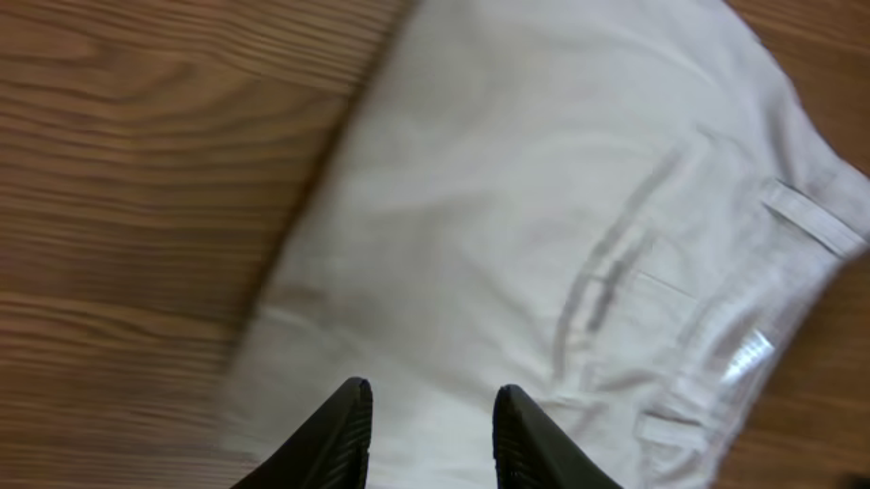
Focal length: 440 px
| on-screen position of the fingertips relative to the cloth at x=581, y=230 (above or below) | below |
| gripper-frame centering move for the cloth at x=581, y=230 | 83 mm right, then 30 mm down |
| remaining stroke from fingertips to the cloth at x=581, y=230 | 159 mm |
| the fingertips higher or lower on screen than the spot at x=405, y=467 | higher |
